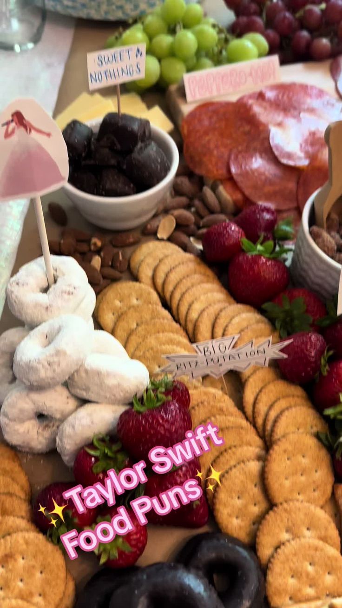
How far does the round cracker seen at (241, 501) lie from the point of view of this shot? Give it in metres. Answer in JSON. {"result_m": 0.48}
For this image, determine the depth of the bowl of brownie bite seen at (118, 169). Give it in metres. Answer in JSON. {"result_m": 0.59}
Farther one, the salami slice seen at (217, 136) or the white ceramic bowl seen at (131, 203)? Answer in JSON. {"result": "salami slice"}
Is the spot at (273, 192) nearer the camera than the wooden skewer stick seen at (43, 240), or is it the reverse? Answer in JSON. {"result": "wooden skewer stick seen at (43, 240)"}
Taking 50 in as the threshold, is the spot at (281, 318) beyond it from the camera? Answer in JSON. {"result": false}
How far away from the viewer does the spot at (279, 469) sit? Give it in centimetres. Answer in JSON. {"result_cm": 49}
